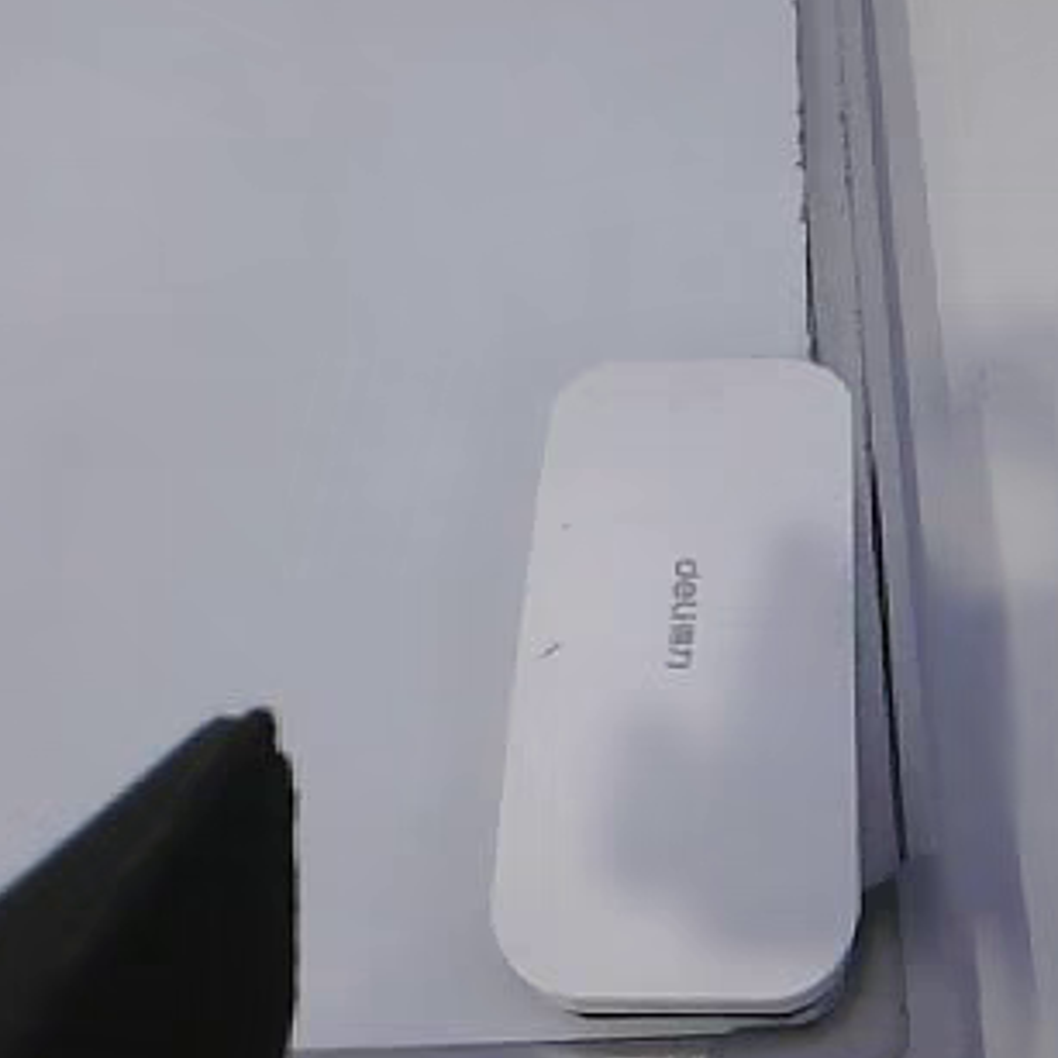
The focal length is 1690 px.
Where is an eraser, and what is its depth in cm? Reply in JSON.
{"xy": [680, 684], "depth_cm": 29.9}
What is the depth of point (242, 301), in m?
0.398
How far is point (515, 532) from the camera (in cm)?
35.4
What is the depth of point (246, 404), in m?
0.380
